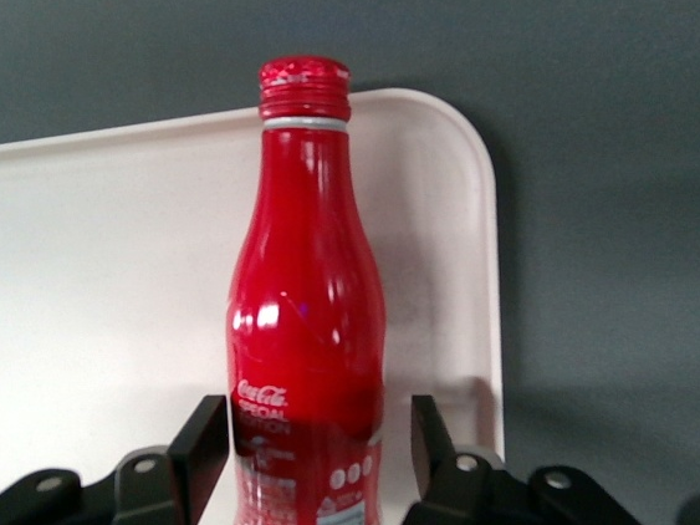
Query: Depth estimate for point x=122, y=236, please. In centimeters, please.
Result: 21.8 cm
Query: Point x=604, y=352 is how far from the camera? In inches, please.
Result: 6.7 in
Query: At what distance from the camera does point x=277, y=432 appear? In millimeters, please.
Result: 138 mm
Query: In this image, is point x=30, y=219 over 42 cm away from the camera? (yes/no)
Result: no
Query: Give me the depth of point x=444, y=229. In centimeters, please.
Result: 17.9 cm
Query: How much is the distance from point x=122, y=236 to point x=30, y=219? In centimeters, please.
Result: 5.6 cm
